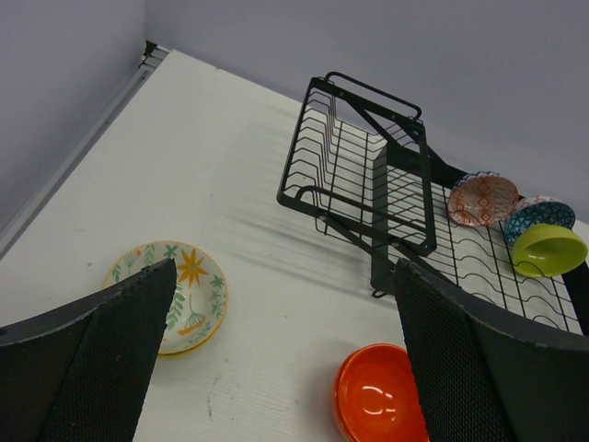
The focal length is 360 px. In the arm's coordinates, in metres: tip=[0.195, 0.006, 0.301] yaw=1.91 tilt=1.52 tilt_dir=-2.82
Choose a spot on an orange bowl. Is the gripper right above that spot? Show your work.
Orange bowl: pixel (377, 398)
Spot straight below the gripper: (194, 417)
Offset right in the image ≈ 0.196 m
Offset up in the image ≈ 0.025 m
Image right, in the arm's axes = (cos(yaw), sin(yaw)) = (cos(1.91), sin(1.91)) = (-0.333, 0.943)
Image up, in the arm's axes = (-sin(yaw), cos(yaw)) = (-0.943, -0.333)
Move = offset right * image right + offset up * image up = 0.196 * (-0.333, 0.943) + 0.025 * (-0.943, -0.333) = (-0.089, 0.177) m
New position = tip + move = (0.195, 0.006) + (-0.089, 0.177) = (0.106, 0.183) m
Length of the move = sqrt((-0.089)^2 + 0.177^2) = 0.198 m
Lined up (within 0.02 m)? 0.198 >= 0.02, so no
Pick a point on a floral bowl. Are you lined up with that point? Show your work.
Floral bowl: pixel (195, 317)
Spot straight below the gripper: (194, 417)
Offset right in the image ≈ -0.019 m
Offset up in the image ≈ 0.094 m
Image right, in the arm's axes = (cos(yaw), sin(yaw)) = (cos(1.91), sin(1.91)) = (-0.333, 0.943)
Image up, in the arm's axes = (-sin(yaw), cos(yaw)) = (-0.943, -0.333)
Move = offset right * image right + offset up * image up = -0.019 * (-0.333, 0.943) + 0.094 * (-0.943, -0.333) = (-0.082, -0.049) m
New position = tip + move = (0.195, 0.006) + (-0.082, -0.049) = (0.113, -0.043) m
Length of the move = sqrt((-0.082)^2 + (-0.049)^2) = 0.096 m
Lined up (within 0.02 m)? 0.096 >= 0.02, so no
